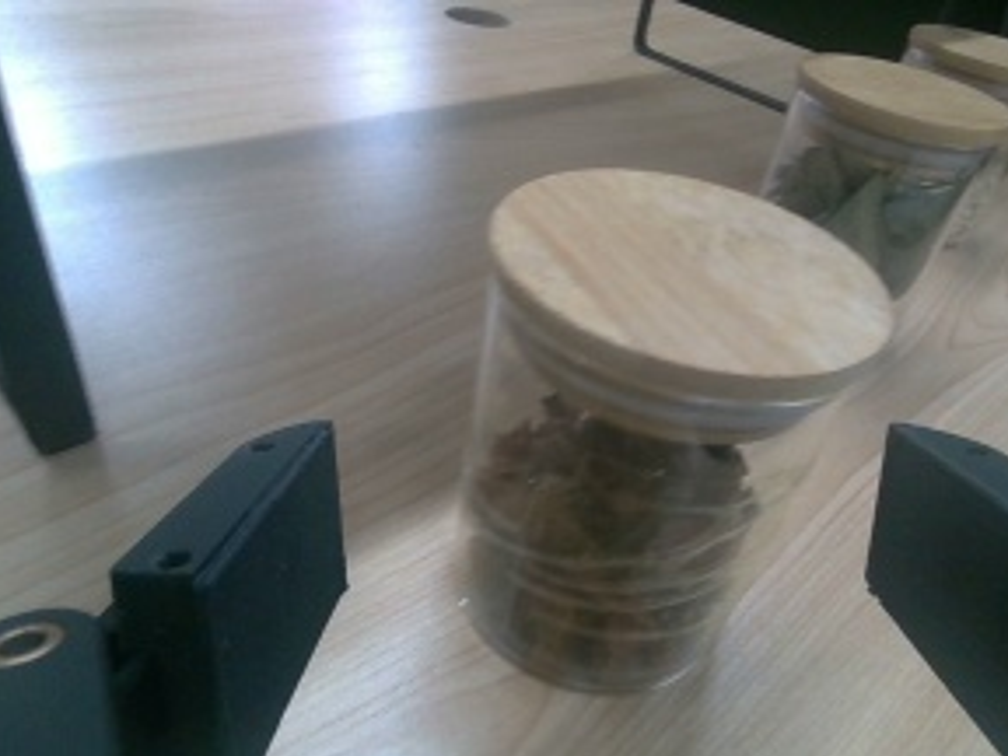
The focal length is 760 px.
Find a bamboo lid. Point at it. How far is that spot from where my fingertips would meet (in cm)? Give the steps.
Where the fingertips would meet: at (606, 470), depth ≈ 11.4 cm
Bamboo lid: at (894, 99), depth ≈ 22.7 cm
Forward = object depth - fingertip depth = 22.7 - 11.4 = 11.3 cm
Right of the fingertips ≈ 9.6 cm
Down from the fingertips ≈ -10.4 cm
Straight-line distance = sqrt(forward^2 + right^2 + down^2) = sqrt(11.3^2 + 9.6^2 + (-10.4)^2) = 18.1 cm
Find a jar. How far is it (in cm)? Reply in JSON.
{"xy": [687, 316], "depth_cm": 11.1}
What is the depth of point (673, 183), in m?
0.146
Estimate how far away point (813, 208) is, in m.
0.247
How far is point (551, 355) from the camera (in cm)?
11.2
